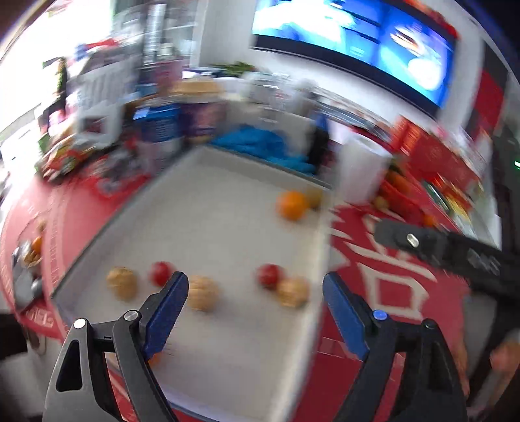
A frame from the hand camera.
### Which of the paper roll or the small red tomato @ [269, 274] leaves more empty space between itself and the bottom of the image?
the paper roll

### Would an on-camera flash light the paper roll less strongly than the small red tomato @ [269, 274]?
yes

### If the ratio of the length of the small red tomato @ [269, 274] to the length of the paper roll were reported as greater than 1, would that be an error?
yes

### If a photographer sorted just the paper roll and the small red tomato @ [269, 274] into near and far layers, would the small red tomato @ [269, 274] go in the foreground or the background?
the foreground

### If this photo were cropped to just its left half, would most of the paper roll survive the crop?
no

### Looking at the front of a transparency of this image, is the paper roll on the right or left of the small red tomato @ [269, 274]?
right

